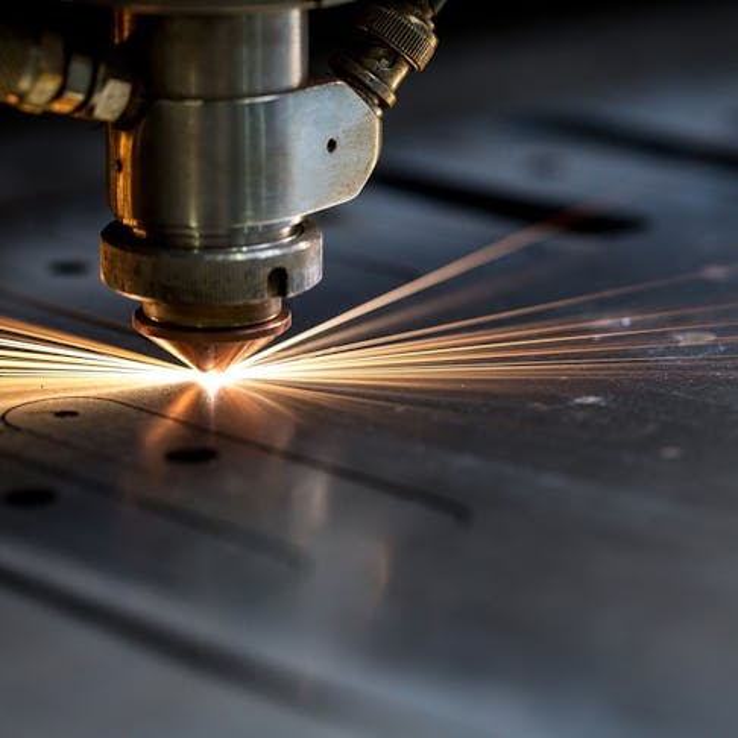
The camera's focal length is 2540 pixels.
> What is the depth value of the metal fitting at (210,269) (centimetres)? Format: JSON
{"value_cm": 66.5}
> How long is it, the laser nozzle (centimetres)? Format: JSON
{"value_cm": 4.0}
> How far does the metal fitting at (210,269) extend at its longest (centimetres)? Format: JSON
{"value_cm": 5.8}
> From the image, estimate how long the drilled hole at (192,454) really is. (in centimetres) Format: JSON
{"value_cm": 1.3}
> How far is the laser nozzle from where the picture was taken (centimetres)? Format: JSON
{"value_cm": 68.5}
